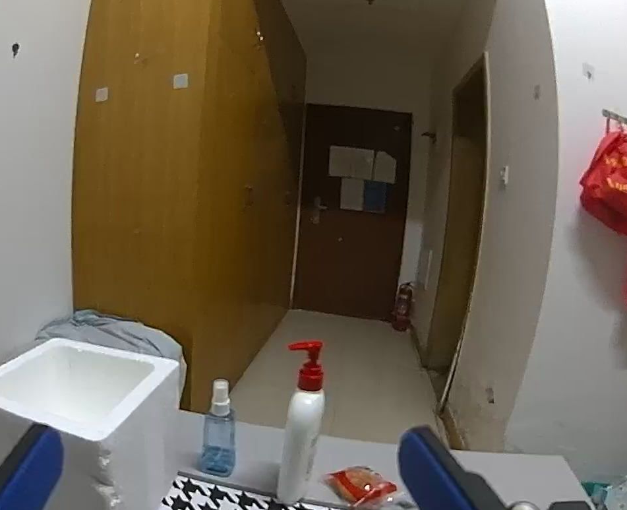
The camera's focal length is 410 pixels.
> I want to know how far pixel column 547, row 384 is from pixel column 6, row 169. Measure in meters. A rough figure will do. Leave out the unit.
2.1
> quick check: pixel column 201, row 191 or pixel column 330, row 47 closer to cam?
pixel column 201, row 191
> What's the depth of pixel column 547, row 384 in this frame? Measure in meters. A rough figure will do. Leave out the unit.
1.3
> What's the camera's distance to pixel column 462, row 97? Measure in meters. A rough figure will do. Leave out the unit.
2.5
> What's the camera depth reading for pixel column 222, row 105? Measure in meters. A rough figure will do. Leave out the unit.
1.6
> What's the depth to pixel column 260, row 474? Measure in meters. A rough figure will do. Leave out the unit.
0.5
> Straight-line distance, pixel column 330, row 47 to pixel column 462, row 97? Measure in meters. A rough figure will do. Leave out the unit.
1.6
